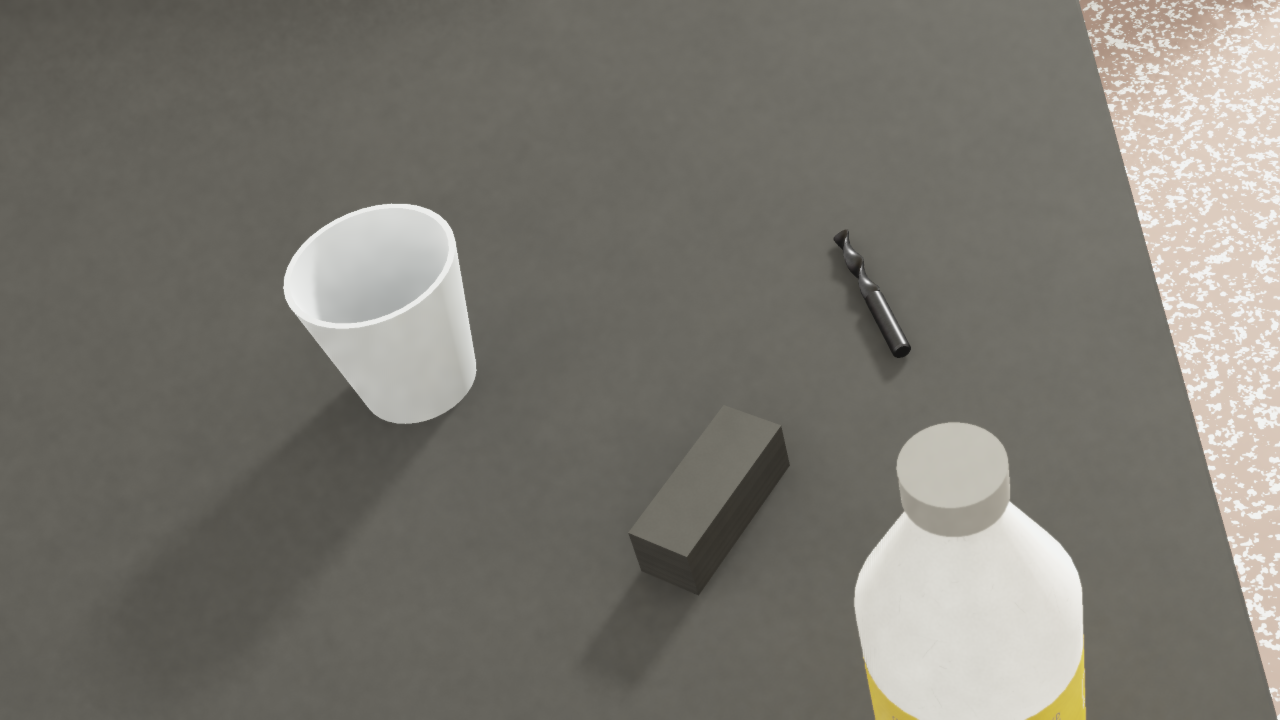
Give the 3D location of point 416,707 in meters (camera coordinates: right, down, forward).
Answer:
(-0.092, 0.143, 0.690)

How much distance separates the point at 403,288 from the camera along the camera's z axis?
819mm

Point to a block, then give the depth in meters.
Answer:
(710, 499), 0.698 meters

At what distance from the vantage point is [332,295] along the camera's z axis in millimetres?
801

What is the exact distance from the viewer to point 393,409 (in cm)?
79.3

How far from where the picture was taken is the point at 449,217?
0.902m

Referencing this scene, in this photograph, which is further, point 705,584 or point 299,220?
point 299,220

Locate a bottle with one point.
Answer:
(968, 595)

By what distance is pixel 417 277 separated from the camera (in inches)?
32.02

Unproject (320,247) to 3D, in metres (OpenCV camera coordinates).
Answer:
(-0.150, -0.053, 0.790)

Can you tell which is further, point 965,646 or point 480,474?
point 480,474

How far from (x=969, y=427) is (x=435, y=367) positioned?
362 mm

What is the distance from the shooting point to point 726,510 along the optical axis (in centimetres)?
69.8

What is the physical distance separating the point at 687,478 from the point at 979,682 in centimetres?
24.6

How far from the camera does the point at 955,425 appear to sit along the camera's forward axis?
46.8 cm

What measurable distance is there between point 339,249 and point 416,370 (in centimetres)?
7.5

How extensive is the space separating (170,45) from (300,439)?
385mm

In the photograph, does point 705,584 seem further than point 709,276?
No

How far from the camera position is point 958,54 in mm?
909
